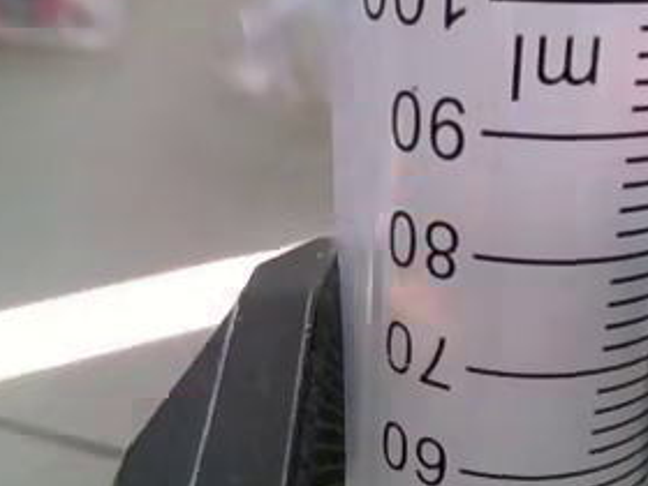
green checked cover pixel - Not in view.
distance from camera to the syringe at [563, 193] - 2.7 in.
